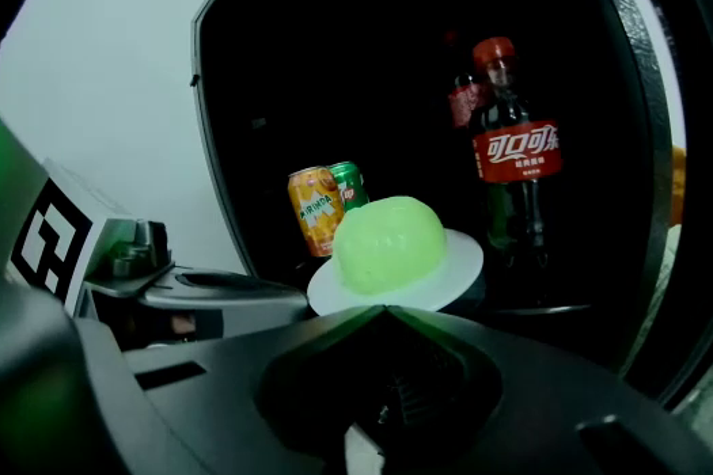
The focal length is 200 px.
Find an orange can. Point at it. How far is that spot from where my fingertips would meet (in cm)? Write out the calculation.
Where the fingertips would meet: pixel (375, 305), depth ≈ 10.7 cm
Orange can: pixel (313, 187), depth ≈ 22.7 cm
Ahead = object depth − fingertip depth = 22.7 − 10.7 = 12.0 cm
Right of the fingertips ≈ -7.9 cm
Down from the fingertips ≈ -7.7 cm
Total distance = √(ahead² + right² + down²) = √(12.0² + (-7.9)² + (-7.7)²) = 16.3 cm
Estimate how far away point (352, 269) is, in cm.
13.8
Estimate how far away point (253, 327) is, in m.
0.120
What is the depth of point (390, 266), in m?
0.132
